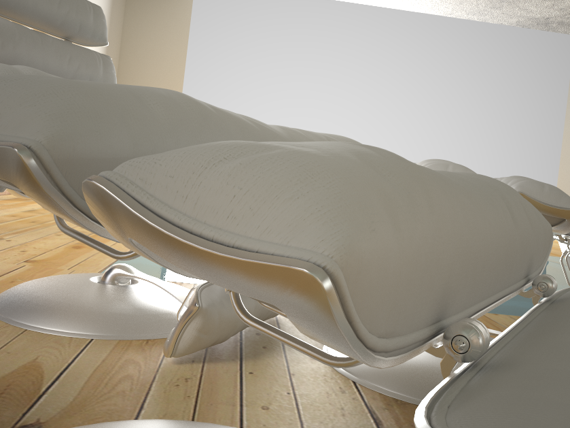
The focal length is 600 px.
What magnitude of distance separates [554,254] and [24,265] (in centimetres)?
404

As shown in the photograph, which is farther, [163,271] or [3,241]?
[3,241]

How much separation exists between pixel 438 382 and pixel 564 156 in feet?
22.6

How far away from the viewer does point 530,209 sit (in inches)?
22.4

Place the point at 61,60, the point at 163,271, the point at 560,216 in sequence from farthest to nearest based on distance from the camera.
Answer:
the point at 163,271 → the point at 61,60 → the point at 560,216

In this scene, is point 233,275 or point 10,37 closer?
point 233,275

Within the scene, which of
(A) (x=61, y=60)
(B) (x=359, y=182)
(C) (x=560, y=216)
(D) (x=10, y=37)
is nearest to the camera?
(B) (x=359, y=182)

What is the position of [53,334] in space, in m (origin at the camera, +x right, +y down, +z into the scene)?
(-0.47, 0.24, 1.24)

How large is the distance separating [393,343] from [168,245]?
0.34ft

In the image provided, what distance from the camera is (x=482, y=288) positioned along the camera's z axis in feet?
1.30

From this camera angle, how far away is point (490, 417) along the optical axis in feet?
0.71

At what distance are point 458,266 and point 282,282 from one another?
159 millimetres

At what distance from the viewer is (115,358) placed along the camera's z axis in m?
1.14

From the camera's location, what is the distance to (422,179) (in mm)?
314

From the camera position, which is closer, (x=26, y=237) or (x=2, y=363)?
(x=2, y=363)

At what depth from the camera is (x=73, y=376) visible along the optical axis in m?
1.03

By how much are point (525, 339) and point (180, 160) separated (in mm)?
246

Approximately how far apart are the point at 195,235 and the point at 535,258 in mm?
452

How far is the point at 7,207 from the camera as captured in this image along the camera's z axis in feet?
11.5

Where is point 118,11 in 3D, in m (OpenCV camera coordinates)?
(-1.79, -2.18, 6.42)

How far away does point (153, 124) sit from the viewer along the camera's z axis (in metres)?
0.35

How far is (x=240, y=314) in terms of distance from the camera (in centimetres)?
34

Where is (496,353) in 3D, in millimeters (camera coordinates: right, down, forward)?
(120, 79, 344)
